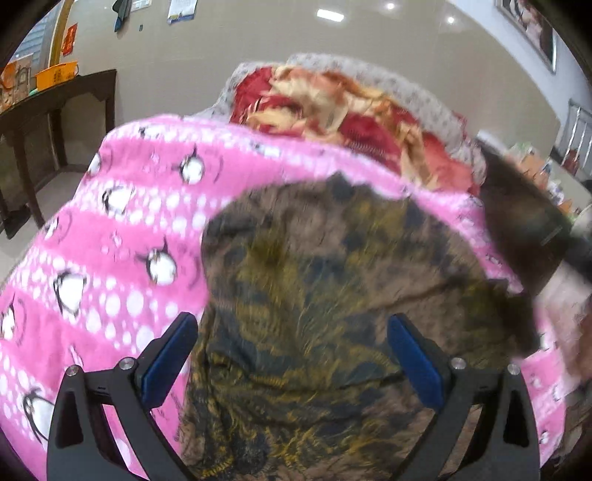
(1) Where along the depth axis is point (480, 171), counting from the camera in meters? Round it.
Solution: 0.84
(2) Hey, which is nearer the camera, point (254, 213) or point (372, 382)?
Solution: point (372, 382)
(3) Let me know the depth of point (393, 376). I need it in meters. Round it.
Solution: 0.17
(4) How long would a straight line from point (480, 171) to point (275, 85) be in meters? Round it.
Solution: 1.08
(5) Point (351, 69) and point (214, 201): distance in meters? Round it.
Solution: 0.87
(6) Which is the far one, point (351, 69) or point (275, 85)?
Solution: point (351, 69)
